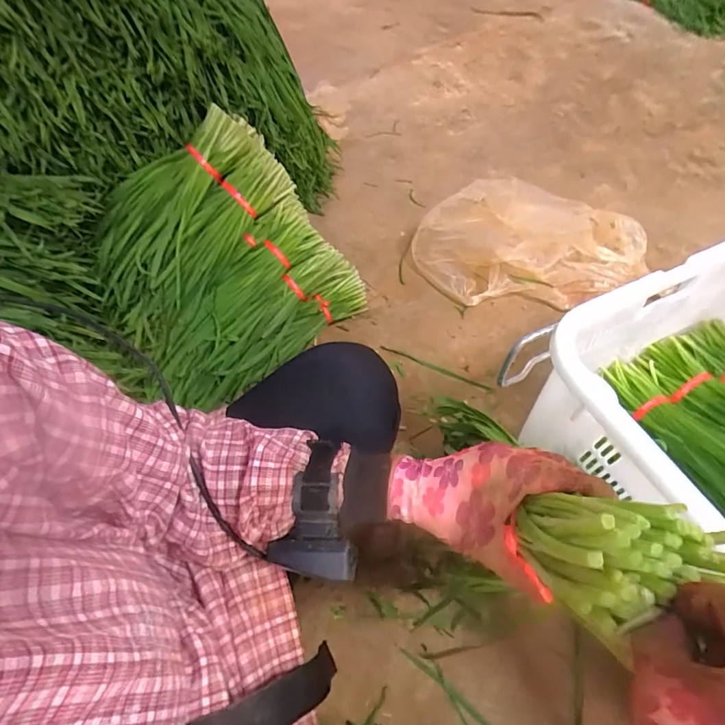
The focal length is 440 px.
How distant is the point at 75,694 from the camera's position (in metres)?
0.18

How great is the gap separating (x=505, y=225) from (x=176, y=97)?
2.431ft

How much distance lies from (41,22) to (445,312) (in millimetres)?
865

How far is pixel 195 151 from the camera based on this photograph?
2.726ft

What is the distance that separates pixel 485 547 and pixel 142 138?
915 millimetres

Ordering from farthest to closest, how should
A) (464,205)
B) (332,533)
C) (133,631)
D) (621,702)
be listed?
(464,205), (621,702), (332,533), (133,631)

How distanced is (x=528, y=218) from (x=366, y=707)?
102.4 cm

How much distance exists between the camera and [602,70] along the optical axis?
1.68 meters

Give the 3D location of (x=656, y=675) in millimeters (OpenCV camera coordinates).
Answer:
(120, 128, 181)

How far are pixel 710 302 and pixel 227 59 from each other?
1.00m

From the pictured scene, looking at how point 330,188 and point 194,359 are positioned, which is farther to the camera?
point 330,188

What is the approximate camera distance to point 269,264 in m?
0.89

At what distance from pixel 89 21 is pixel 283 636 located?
920mm

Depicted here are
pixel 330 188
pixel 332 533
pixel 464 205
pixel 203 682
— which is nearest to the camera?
pixel 203 682

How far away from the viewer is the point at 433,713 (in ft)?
2.05

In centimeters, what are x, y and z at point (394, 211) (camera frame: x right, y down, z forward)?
(8.8, -41.9, 122.7)

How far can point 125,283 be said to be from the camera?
0.85m

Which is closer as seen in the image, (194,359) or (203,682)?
(203,682)

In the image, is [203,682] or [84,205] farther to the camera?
[84,205]

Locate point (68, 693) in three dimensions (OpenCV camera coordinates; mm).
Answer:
(-120, 135, 181)

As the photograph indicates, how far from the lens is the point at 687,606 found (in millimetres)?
207

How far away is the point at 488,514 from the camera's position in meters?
0.31

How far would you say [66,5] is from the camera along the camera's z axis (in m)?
0.67
